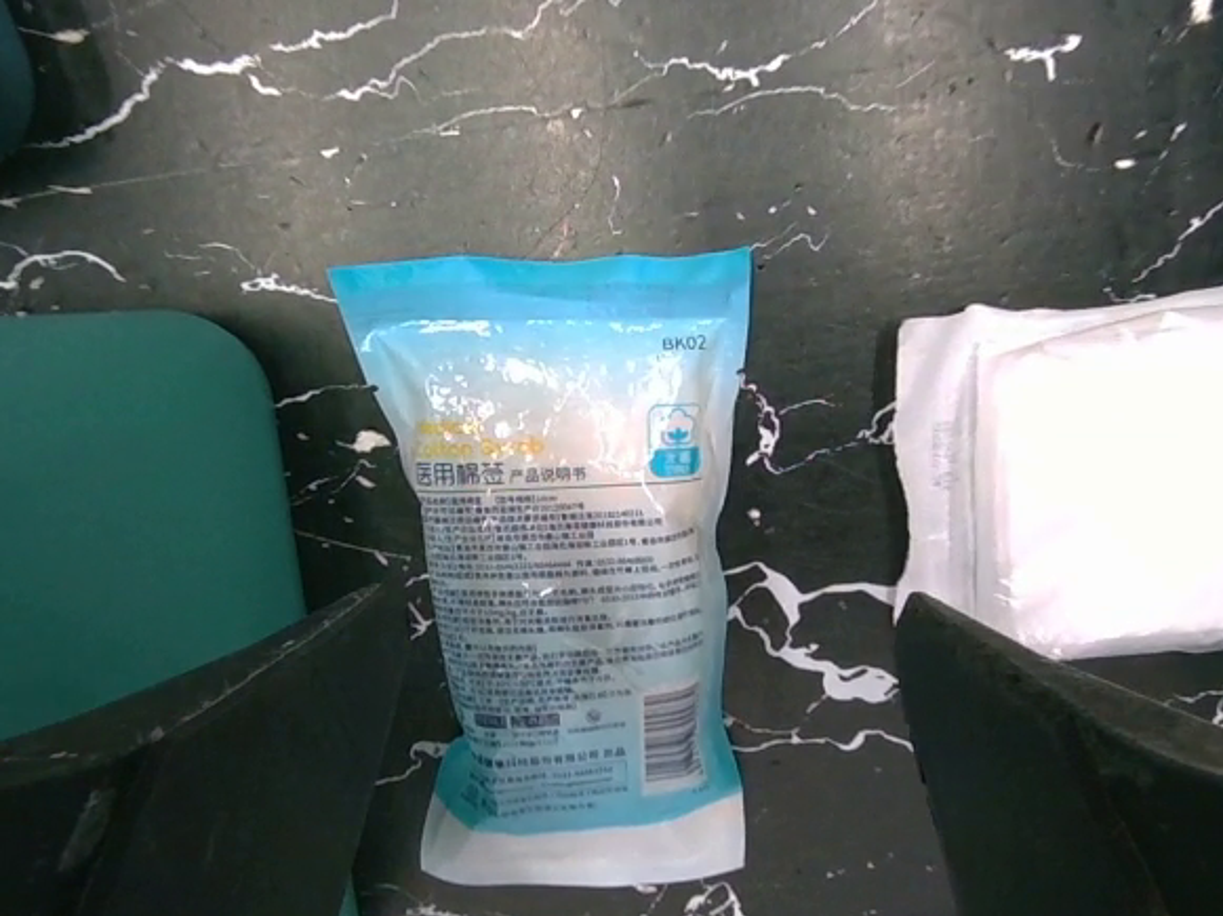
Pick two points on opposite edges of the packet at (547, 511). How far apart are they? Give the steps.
True size ≈ 16.4 cm
Edge pixels: (540, 263), (558, 882)
Size in the image = √((558 − 540)² + (882 − 263)²) = 619 px
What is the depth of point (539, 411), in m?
0.192
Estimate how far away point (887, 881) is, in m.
0.247
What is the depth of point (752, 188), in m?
0.193
